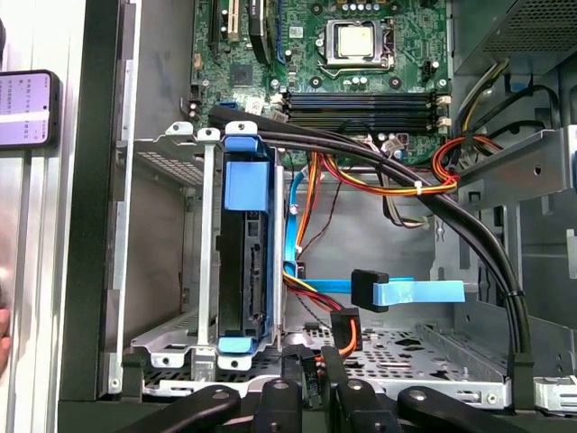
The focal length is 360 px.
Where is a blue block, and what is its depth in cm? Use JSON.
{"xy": [247, 178], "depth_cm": 19.0}
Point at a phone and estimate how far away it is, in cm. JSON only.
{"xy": [29, 92], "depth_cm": 35.3}
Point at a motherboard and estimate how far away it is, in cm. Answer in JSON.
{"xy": [357, 67], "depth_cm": 33.5}
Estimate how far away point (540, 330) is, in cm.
19.8
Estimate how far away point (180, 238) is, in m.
0.333
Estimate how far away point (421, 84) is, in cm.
33.2
